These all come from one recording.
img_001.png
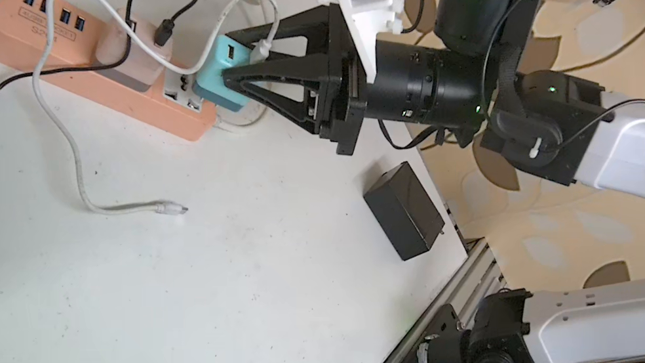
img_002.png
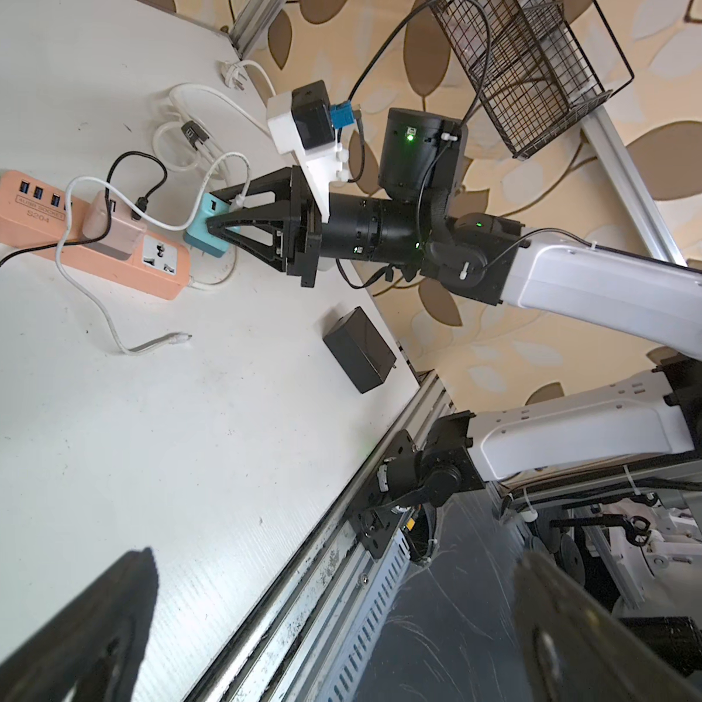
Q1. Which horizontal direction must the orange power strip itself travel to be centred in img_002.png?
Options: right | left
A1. right

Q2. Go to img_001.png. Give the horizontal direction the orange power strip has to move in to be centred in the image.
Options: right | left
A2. right

